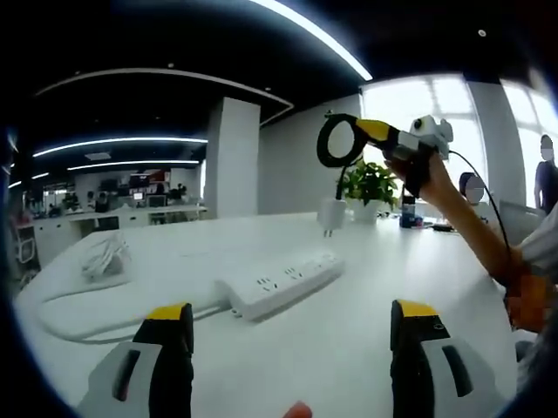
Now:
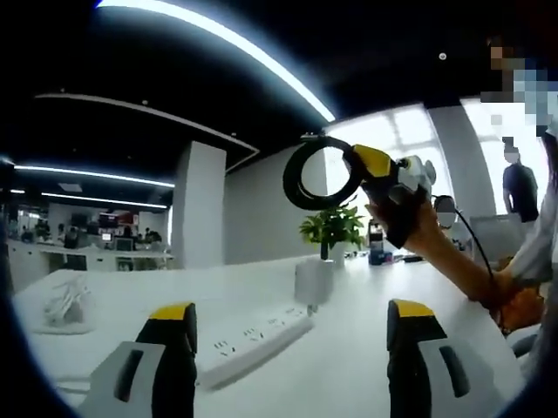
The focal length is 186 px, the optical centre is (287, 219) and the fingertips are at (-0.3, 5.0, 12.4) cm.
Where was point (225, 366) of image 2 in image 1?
[267, 300]
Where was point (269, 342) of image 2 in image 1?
[308, 281]
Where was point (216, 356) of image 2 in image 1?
[259, 291]
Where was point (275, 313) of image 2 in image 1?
[312, 256]
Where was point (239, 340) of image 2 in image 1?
[281, 278]
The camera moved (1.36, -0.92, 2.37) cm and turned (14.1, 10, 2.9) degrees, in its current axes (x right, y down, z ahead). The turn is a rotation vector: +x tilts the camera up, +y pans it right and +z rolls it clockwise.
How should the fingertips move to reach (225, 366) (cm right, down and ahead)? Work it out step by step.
Match in image 1: (267, 300)
Lens distortion: too large to triangulate
Estimated depth ~ 13.1 cm
Right of the camera ~ -6.1 cm
Down from the camera ~ 14.3 cm
From the fingertips = (right, down, depth) - fingertips = (-6.1, 14.3, 13.1) - (-0.3, 5.0, 12.4) = (-5.8, 9.3, 0.7) cm
Between the fingers? no
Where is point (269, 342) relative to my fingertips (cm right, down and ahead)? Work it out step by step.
Match in image 1: (308, 281)
Lens distortion: too large to triangulate
Estimated depth ~ 18.7 cm
Right of the camera ~ -2.2 cm
Down from the camera ~ 14.8 cm
From the fingertips = (right, down, depth) - fingertips = (-2.2, 14.8, 18.7) - (-0.3, 5.0, 12.4) = (-1.9, 9.8, 6.3) cm
Between the fingers? no
